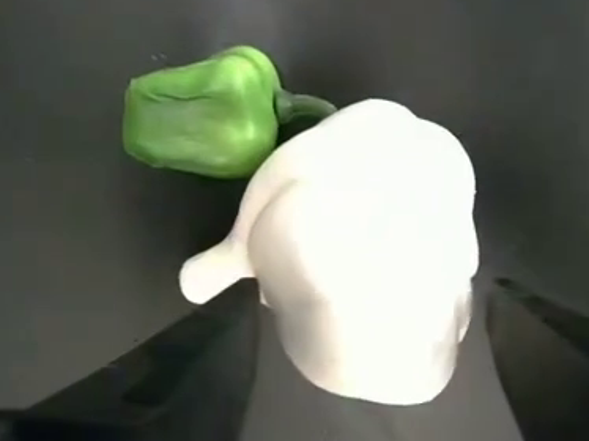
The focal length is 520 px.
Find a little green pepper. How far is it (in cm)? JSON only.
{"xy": [208, 106], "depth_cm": 10.7}
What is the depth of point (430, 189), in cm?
10.3
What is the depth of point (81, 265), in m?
0.145
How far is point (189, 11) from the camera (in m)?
0.128
